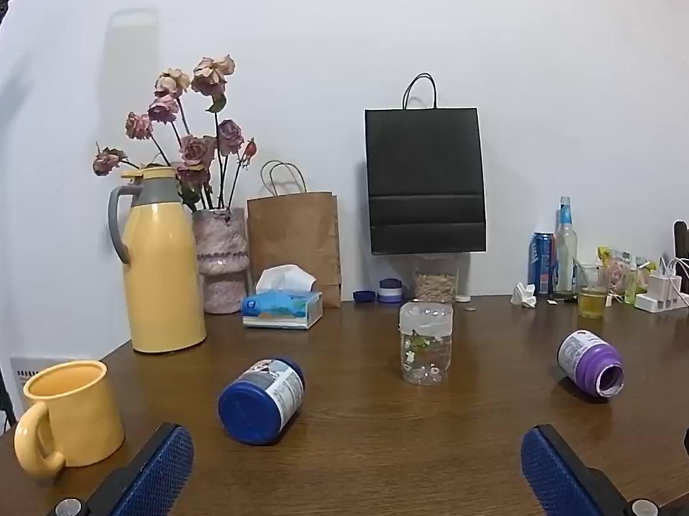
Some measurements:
I need the width of the blue bottle.
2.4 inches or so.
Compare the depth of the yellow mug and the yellow thermos; which is closer to the camera?
The yellow mug is in front.
Quick one: the blue bottle or the round wooden table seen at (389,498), which is farther out from the camera?
My answer is the blue bottle.
Can you estimate how far the yellow mug seen at (72,416) is from the blue bottle seen at (263,400)?
About 7.0 inches, straight-line.
